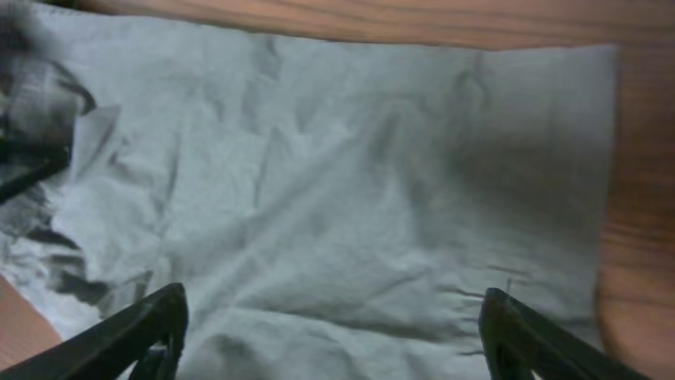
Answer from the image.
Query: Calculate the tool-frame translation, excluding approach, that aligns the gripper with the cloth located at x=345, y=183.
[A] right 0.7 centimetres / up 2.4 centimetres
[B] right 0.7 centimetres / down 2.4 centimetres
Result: [B]
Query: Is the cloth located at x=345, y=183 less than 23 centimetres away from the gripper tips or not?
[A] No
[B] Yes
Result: [B]
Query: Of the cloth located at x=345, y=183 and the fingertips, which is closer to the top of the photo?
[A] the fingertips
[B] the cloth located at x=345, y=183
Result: [B]
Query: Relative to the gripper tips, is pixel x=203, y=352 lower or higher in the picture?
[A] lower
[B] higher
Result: [A]
